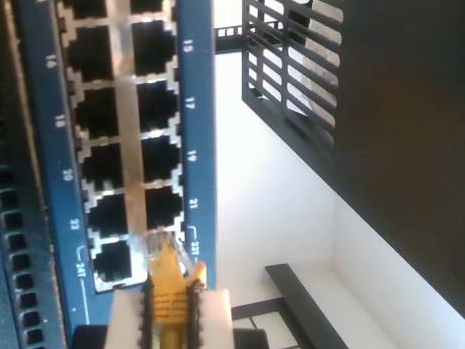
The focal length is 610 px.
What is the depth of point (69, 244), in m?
0.156
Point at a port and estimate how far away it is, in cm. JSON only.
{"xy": [156, 101], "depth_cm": 14.7}
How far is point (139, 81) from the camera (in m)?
0.142
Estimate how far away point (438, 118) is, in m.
0.316
